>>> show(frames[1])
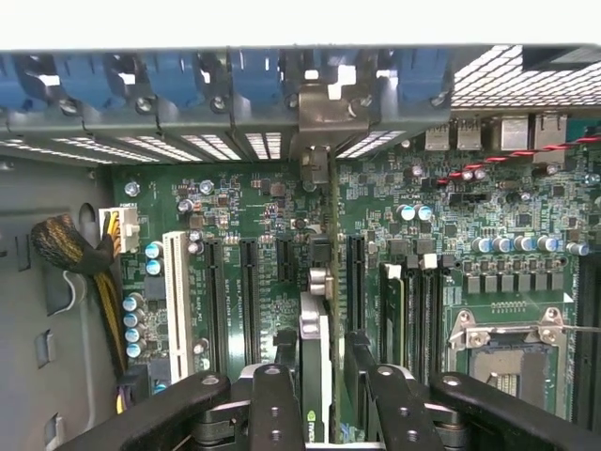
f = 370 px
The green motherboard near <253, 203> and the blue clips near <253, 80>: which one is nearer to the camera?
the blue clips
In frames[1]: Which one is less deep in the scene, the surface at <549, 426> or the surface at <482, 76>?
the surface at <549, 426>
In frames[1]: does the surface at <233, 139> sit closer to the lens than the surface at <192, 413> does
no
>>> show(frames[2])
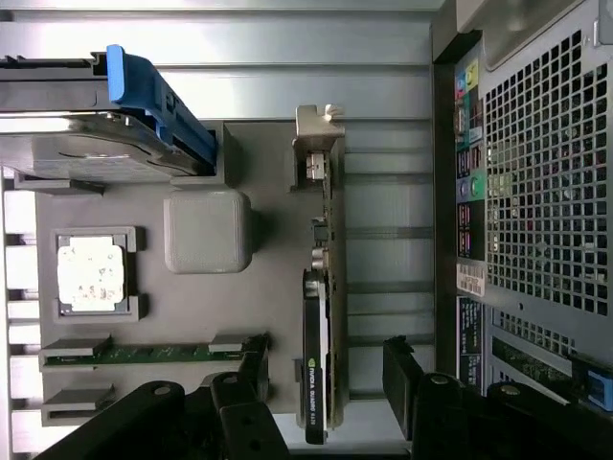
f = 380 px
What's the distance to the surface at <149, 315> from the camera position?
26.8 centimetres
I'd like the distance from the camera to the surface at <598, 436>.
7.9 centimetres
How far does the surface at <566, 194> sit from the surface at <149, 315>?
25.8 centimetres
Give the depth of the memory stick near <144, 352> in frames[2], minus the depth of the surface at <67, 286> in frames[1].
9.1 centimetres
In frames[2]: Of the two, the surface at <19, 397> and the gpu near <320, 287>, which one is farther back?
the surface at <19, 397>
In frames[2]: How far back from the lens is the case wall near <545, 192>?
16.8 centimetres
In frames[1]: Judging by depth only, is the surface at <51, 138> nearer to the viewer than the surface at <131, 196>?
yes
